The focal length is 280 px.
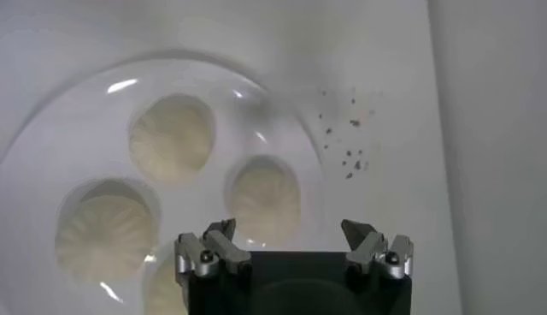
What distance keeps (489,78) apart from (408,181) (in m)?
0.166

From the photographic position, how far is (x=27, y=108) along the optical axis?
27.2 cm

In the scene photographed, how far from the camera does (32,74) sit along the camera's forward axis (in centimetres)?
27.5

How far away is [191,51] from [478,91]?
0.374 meters

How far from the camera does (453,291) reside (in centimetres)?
39.8

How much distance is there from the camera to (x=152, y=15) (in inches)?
12.29

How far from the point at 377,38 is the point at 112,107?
0.347 m

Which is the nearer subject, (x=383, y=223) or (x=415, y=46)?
(x=383, y=223)

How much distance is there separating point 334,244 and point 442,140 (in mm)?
226

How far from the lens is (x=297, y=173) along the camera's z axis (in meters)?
0.337

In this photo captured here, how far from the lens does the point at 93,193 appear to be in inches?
10.88

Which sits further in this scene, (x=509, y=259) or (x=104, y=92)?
(x=509, y=259)

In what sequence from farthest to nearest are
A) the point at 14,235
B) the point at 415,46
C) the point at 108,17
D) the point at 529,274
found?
the point at 415,46 → the point at 529,274 → the point at 108,17 → the point at 14,235

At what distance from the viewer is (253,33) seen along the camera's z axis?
1.133ft

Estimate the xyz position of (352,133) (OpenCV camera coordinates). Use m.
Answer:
(0.100, -0.035, 0.374)

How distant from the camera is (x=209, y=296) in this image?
5.05 inches

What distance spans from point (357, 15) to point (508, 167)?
0.902ft

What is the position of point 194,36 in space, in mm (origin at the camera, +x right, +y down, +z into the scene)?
(-94, -143, 324)

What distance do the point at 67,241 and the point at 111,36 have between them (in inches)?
8.24

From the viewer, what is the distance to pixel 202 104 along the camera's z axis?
1.009 ft

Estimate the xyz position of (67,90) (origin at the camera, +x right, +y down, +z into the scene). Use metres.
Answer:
(-0.210, -0.071, 0.282)

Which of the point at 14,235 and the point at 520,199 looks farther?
the point at 520,199

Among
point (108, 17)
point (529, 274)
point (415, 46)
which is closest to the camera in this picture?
point (108, 17)
